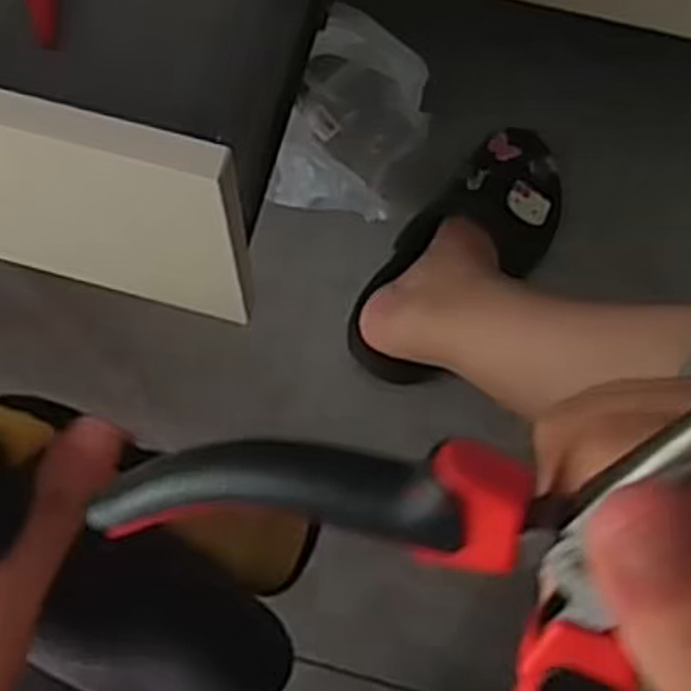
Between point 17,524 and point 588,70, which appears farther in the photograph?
point 588,70

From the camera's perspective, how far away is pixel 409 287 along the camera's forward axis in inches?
30.50

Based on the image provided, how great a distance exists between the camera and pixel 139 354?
845mm

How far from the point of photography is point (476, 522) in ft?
0.581

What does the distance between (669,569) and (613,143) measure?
0.864 m

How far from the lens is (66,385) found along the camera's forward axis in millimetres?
863

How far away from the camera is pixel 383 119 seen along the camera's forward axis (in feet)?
2.954

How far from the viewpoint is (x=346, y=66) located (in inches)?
34.06

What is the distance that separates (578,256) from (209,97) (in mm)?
595

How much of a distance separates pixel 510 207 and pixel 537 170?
0.047 metres

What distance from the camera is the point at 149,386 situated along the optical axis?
0.850 metres

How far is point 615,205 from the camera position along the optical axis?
962 millimetres

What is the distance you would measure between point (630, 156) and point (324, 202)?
0.322 metres

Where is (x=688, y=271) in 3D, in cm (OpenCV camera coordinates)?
(32.8, -7.3, 94.0)

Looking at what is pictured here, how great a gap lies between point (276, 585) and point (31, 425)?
0.229 m

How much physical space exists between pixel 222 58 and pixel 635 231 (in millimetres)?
594

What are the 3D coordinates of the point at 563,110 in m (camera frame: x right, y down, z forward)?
(0.220, -0.237, 0.964)

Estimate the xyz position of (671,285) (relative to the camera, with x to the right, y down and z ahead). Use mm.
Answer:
(314, -60, 947)

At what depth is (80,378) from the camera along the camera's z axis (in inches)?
33.87
